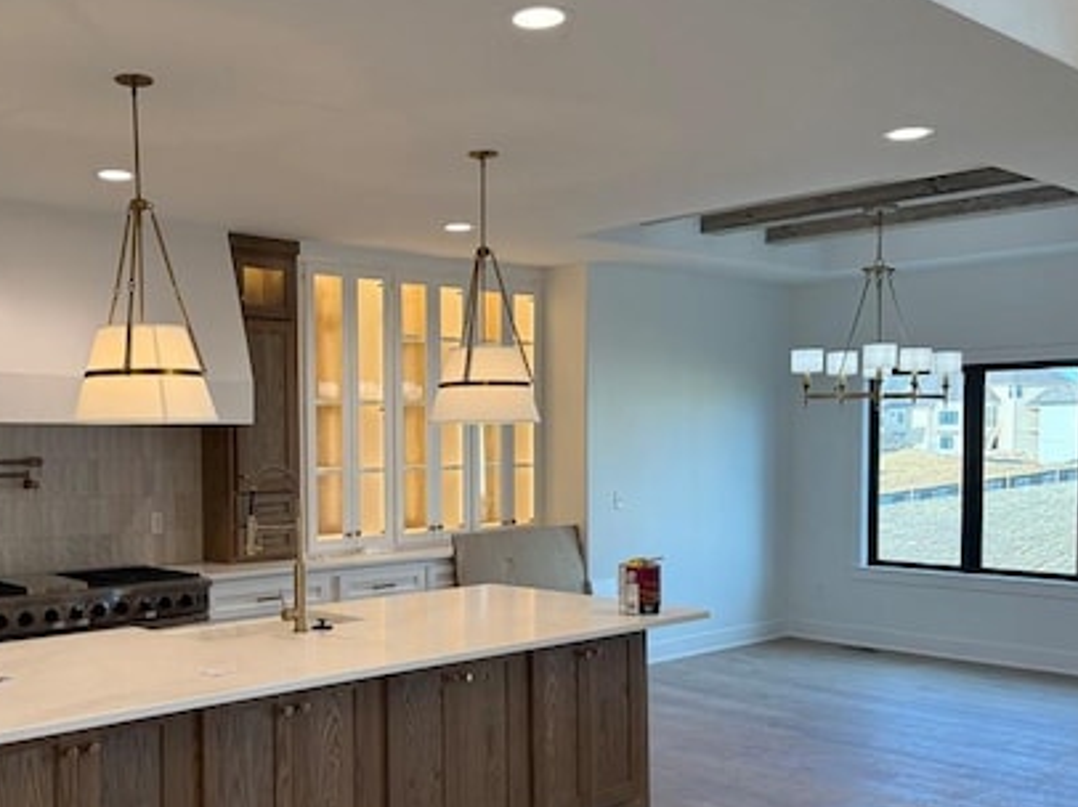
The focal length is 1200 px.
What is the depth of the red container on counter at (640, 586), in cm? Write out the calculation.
Endpoints: (639, 556), (639, 615)
True size ≈ 22.4 cm
Apparent size = 615 - 556 = 59 px
Distance from the camera = focal length × true size / apparent size = 1200 × 22.4 / 59 = 455.6 cm
